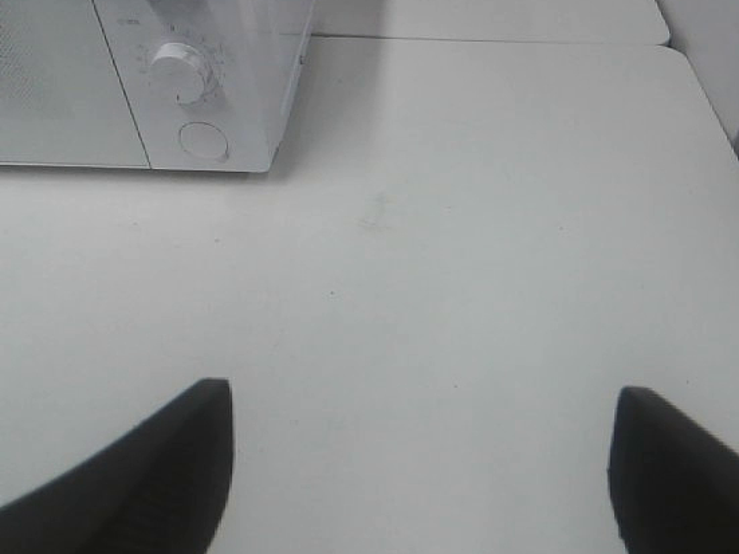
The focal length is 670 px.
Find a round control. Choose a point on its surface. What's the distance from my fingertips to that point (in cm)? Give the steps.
Where the fingertips would meet: pixel (430, 428), depth ≈ 12.0 cm
Round control: pixel (180, 69), depth ≈ 44.0 cm
Ahead = object depth - fingertip depth = 44.0 - 12.0 = 32.0 cm
Right of the fingertips ≈ -16.3 cm
Down from the fingertips ≈ -15.2 cm
Straight-line distance = √(ahead² + right² + down²) = √(32.0² + (-16.3)² + (-15.2)²) = 39.0 cm
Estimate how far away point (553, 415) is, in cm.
39.5
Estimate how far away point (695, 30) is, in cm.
66.9
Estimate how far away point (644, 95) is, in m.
0.629
